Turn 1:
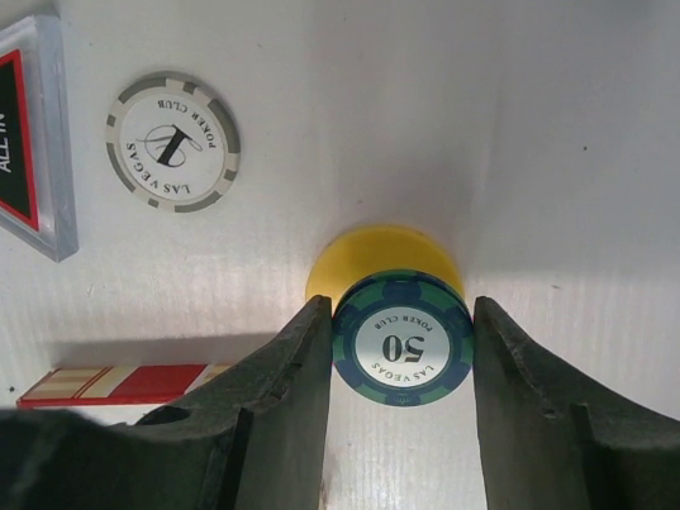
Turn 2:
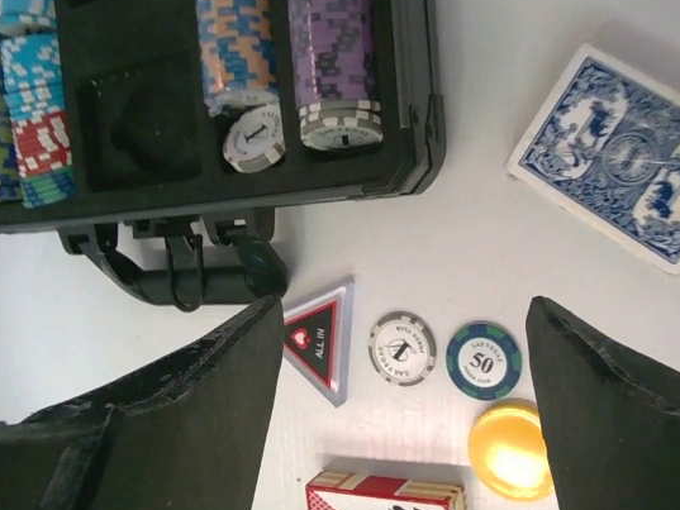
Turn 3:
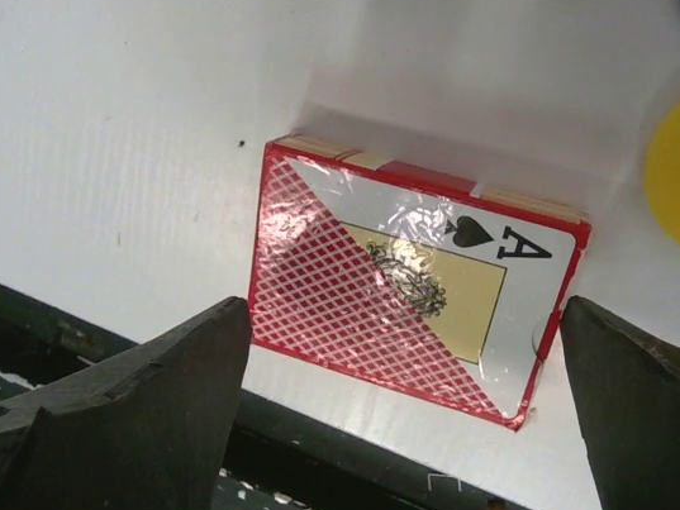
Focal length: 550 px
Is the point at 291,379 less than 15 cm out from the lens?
nope
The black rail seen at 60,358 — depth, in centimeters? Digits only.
24.2
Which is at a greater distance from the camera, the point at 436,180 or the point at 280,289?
point at 280,289
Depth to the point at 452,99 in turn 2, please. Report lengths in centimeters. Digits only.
27.1
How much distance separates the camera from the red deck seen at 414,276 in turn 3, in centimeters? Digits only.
15.0
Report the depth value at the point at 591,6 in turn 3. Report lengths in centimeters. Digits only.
12.9
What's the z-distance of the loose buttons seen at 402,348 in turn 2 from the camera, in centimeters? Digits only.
29.8
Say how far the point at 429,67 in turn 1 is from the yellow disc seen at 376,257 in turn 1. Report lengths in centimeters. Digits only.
5.5
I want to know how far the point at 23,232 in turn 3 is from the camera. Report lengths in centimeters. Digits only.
22.2
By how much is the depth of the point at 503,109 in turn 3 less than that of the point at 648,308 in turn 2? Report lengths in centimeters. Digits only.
8.7
